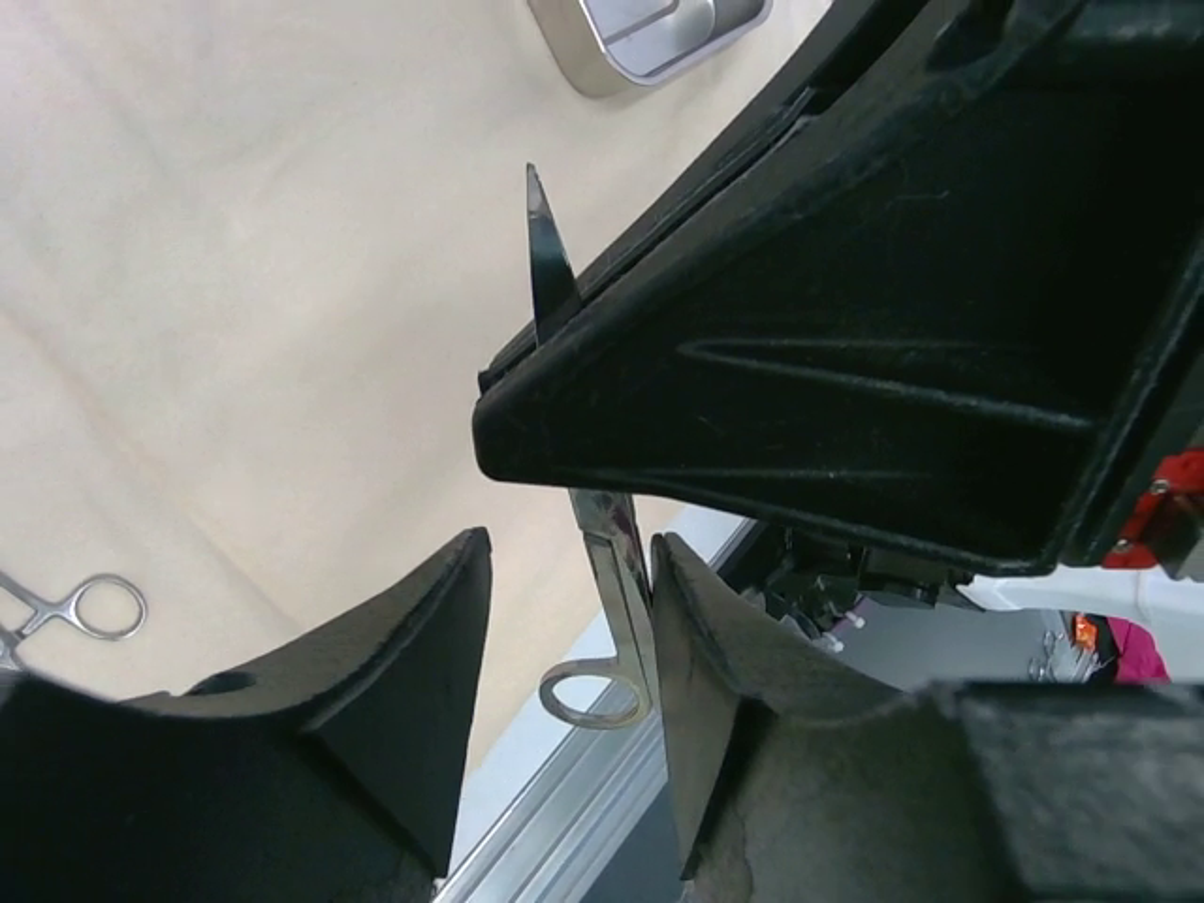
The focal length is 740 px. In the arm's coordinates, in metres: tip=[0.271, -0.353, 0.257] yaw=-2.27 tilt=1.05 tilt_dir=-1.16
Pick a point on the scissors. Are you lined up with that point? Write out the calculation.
Scissors: at (64, 610)
Going straight down, the gripper lands at: (573, 545)
Error right in the image ≈ -0.081 m
Error up in the image ≈ -0.043 m
Image right, in the arm's axes = (cos(yaw), sin(yaw)) = (cos(-2.27), sin(-2.27)) = (-0.644, -0.765)
Image up, in the arm's axes = (-sin(yaw), cos(yaw)) = (0.765, -0.644)
Move = error right × image right + error up × image up = -0.081 × (-0.644, -0.765) + (-0.043) × (0.765, -0.644) = (0.019, 0.090) m
Goal = tip + move = (0.271, -0.353) + (0.019, 0.090) = (0.290, -0.263) m
Length of the move = √(0.019² + 0.090²) = 0.092 m
Lined up (within 0.02 m)? 0.092 ≥ 0.02, so no
